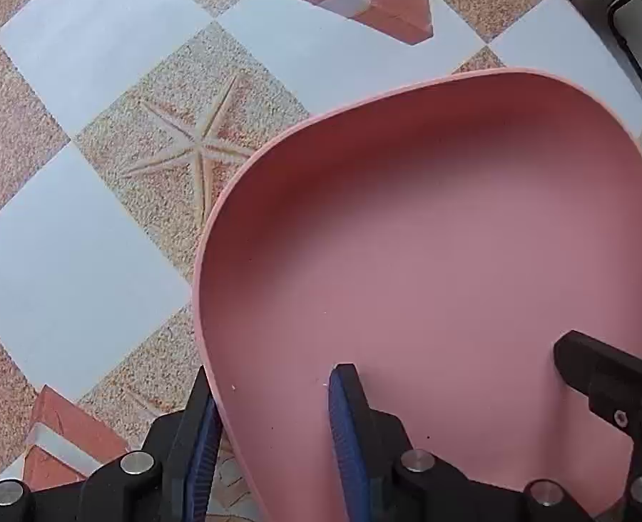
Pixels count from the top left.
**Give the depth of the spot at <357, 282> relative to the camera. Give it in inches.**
4.9 inches.

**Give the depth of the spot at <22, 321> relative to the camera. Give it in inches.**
4.5 inches.

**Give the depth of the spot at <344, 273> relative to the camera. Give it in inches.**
4.9 inches.

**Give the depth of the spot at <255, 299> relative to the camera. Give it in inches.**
4.8 inches.

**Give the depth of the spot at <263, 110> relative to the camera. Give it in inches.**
4.9 inches.

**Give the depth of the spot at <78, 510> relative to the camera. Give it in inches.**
2.3 inches.

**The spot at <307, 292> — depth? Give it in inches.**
4.9 inches.

